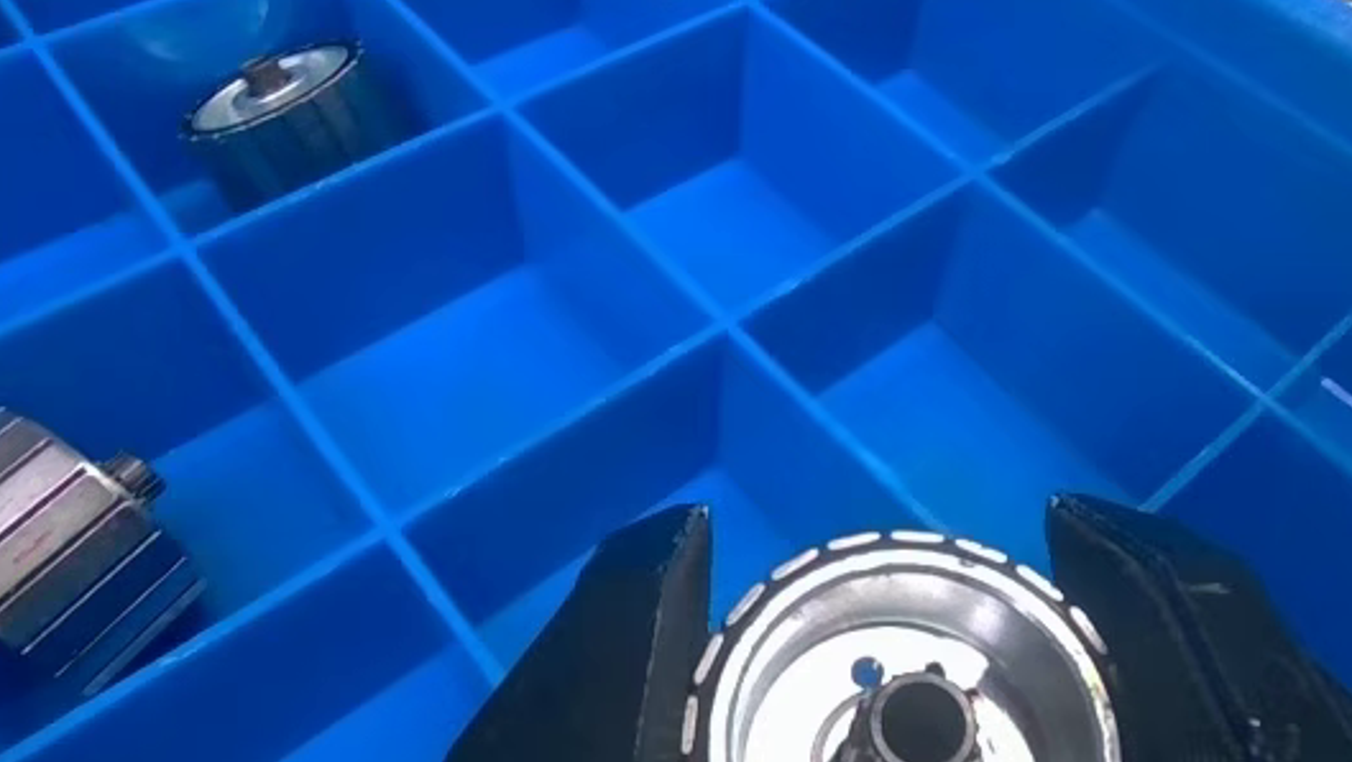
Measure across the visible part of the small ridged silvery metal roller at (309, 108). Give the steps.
Actual size ~ 3.3 cm
Edge pixels: (203, 157), (377, 78)
Size in the image = sqrt((377 - 203)**2 + (157 - 78)**2) = 191 px
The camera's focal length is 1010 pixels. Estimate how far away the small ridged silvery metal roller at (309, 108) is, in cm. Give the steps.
Distance from the camera = focal length * actual size / size in the image = 1010 * 3.3 / 191 = 17.5 cm
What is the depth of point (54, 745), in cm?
10.5
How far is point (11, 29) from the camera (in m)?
0.168
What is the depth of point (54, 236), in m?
0.178
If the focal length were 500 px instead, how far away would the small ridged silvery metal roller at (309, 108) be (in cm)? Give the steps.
Distance from the camera = focal length * actual size / size in the image = 500 * 3.3 / 191 = 8.6 cm
